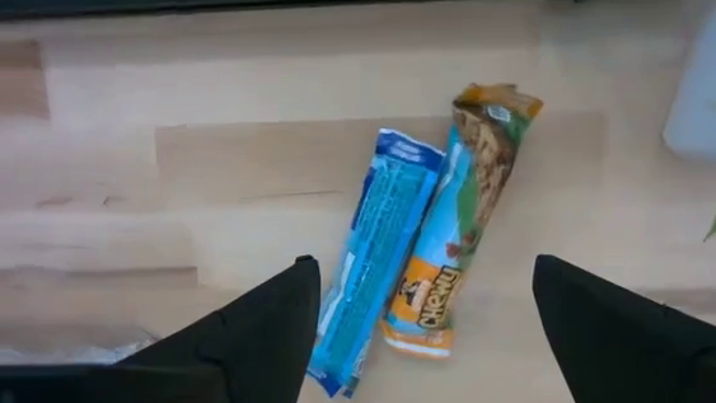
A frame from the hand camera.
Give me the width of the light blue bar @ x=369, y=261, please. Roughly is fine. About 1 inch
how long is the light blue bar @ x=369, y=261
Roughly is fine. About 5 inches
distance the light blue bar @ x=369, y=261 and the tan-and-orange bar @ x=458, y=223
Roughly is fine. About 2 inches
